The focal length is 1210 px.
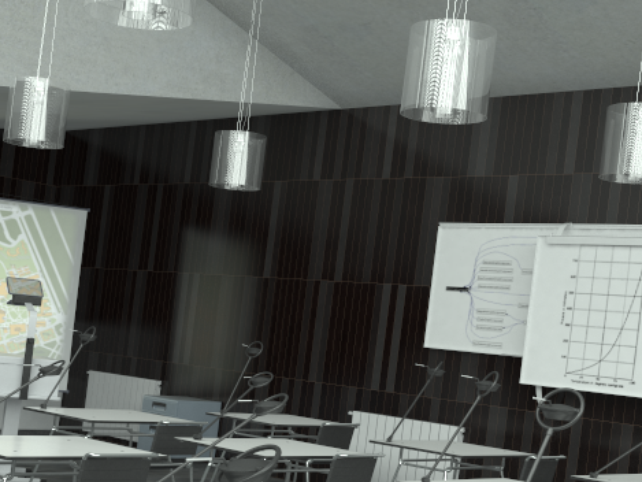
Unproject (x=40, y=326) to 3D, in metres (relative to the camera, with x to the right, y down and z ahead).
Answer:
(-2.70, 0.82, 11.49)

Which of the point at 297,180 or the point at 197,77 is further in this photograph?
the point at 297,180

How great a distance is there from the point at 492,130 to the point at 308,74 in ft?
5.35

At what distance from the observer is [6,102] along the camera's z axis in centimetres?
935

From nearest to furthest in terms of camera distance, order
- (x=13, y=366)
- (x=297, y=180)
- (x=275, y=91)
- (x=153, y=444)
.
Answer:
(x=153, y=444) < (x=13, y=366) < (x=275, y=91) < (x=297, y=180)

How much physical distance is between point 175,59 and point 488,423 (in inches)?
142

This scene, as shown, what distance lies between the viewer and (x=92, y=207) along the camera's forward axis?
12.8 metres

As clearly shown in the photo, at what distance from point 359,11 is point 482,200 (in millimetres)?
1758

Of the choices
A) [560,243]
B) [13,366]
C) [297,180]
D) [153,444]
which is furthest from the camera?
[297,180]

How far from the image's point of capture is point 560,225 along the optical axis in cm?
904

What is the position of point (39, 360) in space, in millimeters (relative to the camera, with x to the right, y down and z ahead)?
(-1955, 827, 8271)

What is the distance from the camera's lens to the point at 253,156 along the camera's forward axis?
27.2 feet

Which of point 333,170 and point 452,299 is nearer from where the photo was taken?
point 452,299

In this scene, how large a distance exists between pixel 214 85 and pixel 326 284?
80.2 inches

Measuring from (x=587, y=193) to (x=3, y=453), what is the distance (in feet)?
17.4

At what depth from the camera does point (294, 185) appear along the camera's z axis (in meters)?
10.9

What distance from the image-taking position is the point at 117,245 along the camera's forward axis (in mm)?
12402

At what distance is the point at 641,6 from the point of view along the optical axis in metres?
7.90

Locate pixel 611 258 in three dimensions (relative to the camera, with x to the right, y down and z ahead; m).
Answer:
(1.98, 0.12, 8.50)

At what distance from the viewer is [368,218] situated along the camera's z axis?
10.3 meters

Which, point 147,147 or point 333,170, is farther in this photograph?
point 147,147

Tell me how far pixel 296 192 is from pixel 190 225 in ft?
4.48

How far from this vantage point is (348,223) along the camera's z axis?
409 inches
